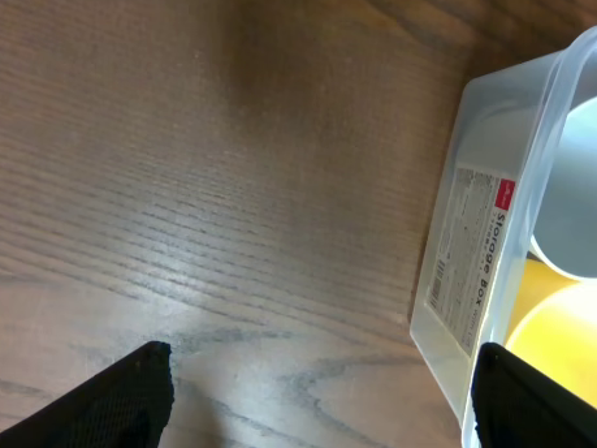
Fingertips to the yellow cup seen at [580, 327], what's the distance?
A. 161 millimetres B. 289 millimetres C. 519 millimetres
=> A
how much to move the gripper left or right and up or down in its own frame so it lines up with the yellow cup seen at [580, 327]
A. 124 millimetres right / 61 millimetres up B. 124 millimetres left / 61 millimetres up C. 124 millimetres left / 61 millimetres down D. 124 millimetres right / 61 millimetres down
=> D
